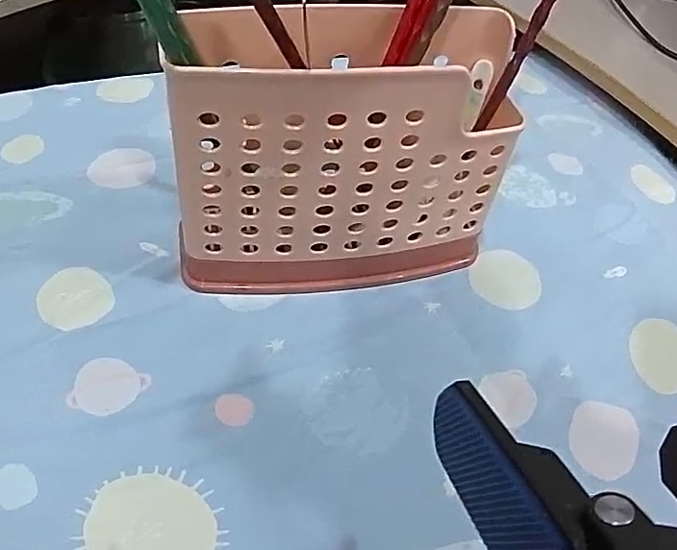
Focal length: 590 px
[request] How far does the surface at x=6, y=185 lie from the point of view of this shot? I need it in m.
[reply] 0.367
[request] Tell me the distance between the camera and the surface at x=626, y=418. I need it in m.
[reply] 0.313
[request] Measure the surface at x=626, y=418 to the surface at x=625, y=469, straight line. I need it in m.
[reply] 0.032
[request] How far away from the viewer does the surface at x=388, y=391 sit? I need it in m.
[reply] 0.311
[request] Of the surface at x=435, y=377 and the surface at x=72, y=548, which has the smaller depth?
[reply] surface at x=72, y=548
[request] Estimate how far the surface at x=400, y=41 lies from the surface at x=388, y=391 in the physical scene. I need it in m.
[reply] 0.180
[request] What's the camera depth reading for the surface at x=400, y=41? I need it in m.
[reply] 0.285
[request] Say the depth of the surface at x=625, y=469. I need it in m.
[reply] 0.293
